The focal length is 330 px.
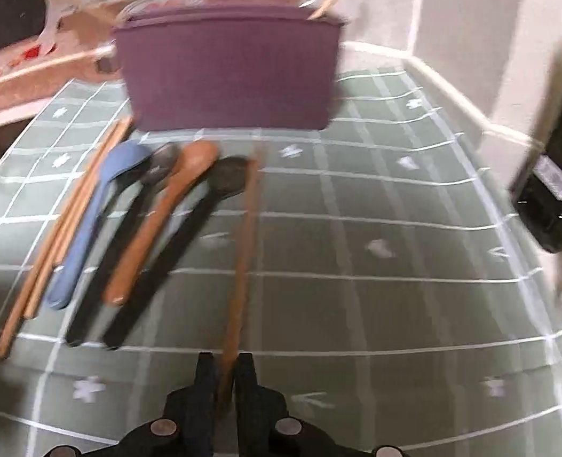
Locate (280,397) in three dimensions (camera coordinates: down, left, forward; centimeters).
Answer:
(5.0, -0.1, 9.0)

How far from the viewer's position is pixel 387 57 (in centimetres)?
37.6

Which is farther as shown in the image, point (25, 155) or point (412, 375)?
point (25, 155)

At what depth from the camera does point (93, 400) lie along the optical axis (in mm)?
111

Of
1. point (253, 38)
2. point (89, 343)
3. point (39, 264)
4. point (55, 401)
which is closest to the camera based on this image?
point (55, 401)

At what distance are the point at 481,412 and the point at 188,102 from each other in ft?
0.971

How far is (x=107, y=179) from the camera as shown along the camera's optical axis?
19.9 cm

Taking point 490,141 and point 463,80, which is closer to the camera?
point 490,141

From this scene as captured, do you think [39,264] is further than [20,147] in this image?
No

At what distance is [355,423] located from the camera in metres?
0.119

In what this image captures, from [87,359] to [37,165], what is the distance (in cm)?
20.8

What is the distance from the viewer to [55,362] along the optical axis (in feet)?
0.397

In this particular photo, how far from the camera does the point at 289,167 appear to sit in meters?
0.244

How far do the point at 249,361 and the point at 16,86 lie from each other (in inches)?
20.09

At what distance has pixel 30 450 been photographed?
0.087 meters

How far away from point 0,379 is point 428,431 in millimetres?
211

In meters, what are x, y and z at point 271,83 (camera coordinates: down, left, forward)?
(-0.120, 0.004, 0.254)

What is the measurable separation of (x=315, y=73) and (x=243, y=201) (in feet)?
0.425

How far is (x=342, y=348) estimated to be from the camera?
0.145 m

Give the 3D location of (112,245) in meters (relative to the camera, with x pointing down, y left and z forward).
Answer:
(0.008, 0.098, 0.175)

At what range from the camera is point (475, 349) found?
14.8 cm

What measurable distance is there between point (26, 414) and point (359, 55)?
1.544ft

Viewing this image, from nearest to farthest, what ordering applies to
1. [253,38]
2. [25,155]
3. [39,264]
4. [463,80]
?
[39,264], [253,38], [25,155], [463,80]
